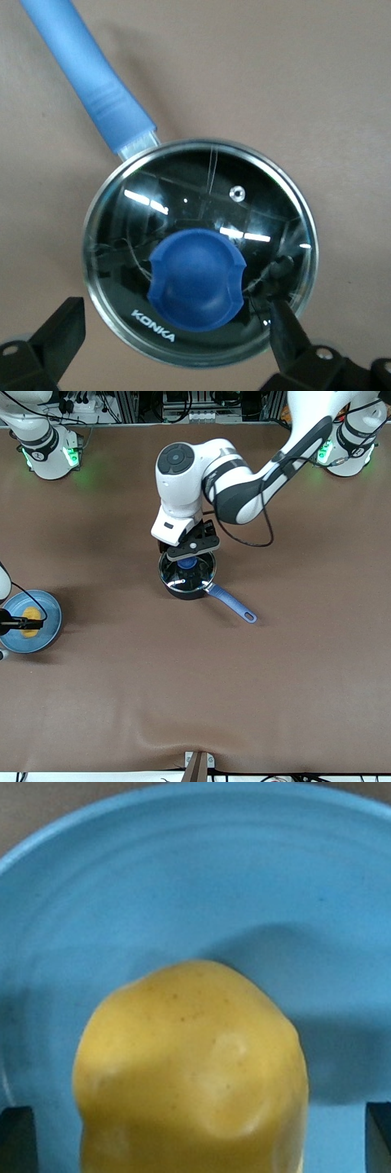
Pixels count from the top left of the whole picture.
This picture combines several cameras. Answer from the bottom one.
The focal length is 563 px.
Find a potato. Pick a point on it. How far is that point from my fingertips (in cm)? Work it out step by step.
Where the fingertips would meet: at (201, 1115), depth ≈ 16.4 cm
Potato: at (190, 1111), depth ≈ 12.7 cm
Ahead = object depth - fingertip depth = 12.7 - 16.4 = -3.7 cm
Right of the fingertips ≈ 0.0 cm
Down from the fingertips ≈ -1.4 cm
Straight-line distance = √(ahead² + right² + down²) = √((-3.7)² + 0.0² + (-1.4)²) = 4.0 cm
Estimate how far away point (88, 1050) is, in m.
0.135
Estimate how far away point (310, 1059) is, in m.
0.172
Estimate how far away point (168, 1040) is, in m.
0.130
